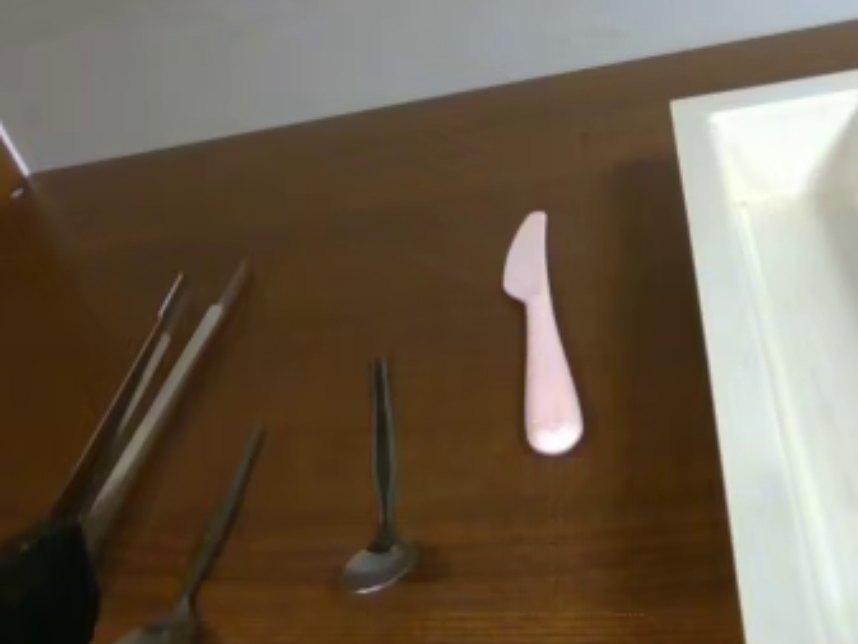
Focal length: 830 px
### Direction check: does moving the pale plastic knife @ column 553, row 421 to the large metal spoon @ column 164, row 637 mean going left or right in the image?
[a] left
[b] right
[a]

### moving the gripper 20 cm forward: do the fingertips end up short of the large metal spoon @ column 164, row 637?
[a] No
[b] Yes
[a]

### In image coordinates, must the pale plastic knife @ column 553, row 421 move up or down to reach the large metal spoon @ column 164, row 637?
[a] up
[b] down
[b]

